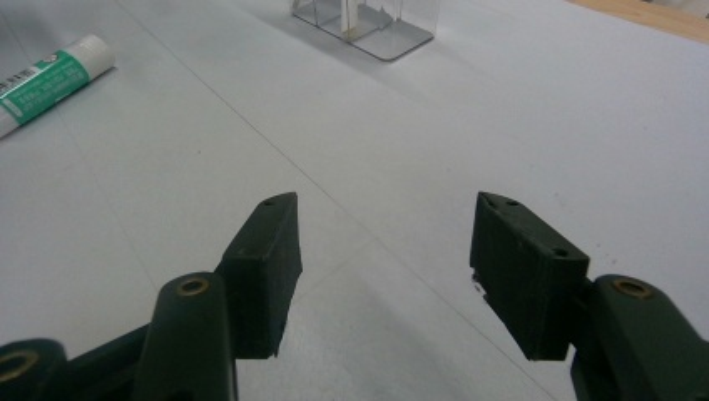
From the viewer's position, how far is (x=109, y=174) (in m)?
0.210

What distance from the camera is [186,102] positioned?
251 millimetres

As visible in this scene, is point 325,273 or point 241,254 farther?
point 325,273

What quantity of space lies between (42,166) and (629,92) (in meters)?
0.375

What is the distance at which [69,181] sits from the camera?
0.208 metres

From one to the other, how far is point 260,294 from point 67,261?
0.515ft

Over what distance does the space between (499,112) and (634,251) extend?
10.9 centimetres

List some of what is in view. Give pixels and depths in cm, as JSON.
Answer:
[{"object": "organizer", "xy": [360, 20], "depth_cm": 27.2}, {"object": "glue stick", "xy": [51, 79], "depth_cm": 24.4}]

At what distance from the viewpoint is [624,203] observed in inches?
7.24

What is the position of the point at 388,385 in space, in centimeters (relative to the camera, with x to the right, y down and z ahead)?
(1.3, 6.9, 13.6)

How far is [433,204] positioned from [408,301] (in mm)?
55

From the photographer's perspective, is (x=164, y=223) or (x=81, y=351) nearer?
(x=81, y=351)

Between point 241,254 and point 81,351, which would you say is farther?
point 81,351

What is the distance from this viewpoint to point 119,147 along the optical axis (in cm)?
22.5

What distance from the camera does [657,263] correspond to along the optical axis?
0.533ft

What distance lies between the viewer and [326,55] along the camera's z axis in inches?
11.08

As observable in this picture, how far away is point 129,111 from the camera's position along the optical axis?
0.815 feet

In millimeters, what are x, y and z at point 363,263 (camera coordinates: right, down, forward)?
(5, 29, 168)
